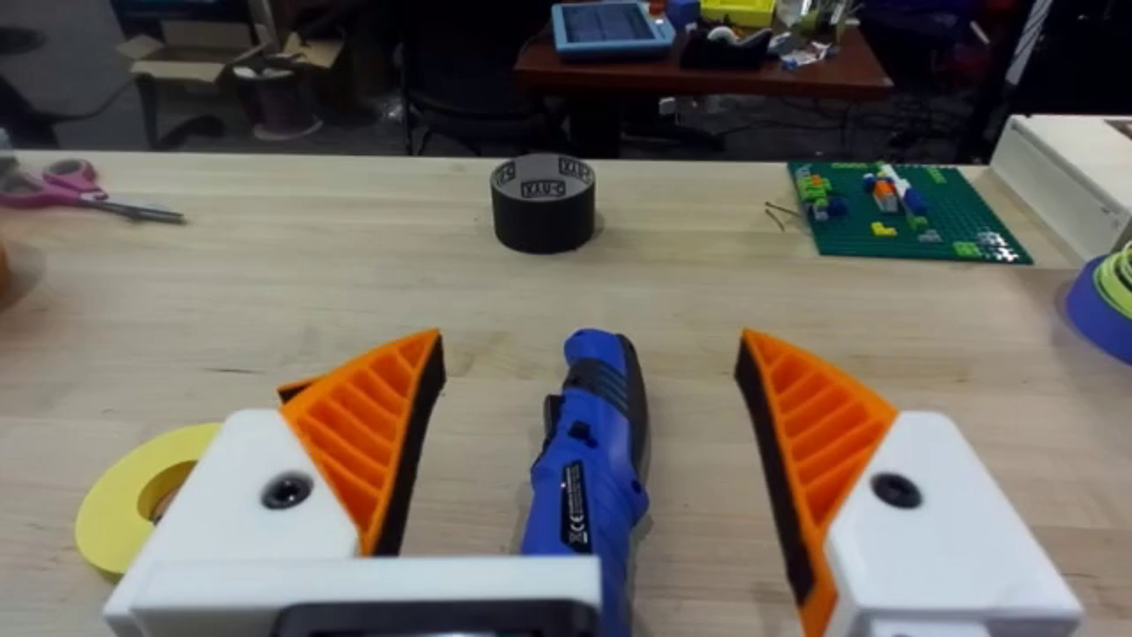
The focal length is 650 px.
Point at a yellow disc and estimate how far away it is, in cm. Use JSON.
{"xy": [128, 496], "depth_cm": 32.2}
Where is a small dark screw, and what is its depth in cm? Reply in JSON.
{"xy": [289, 489], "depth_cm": 12.2}
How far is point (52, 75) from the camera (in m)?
2.758
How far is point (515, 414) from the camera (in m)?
0.384
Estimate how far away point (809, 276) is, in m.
0.494
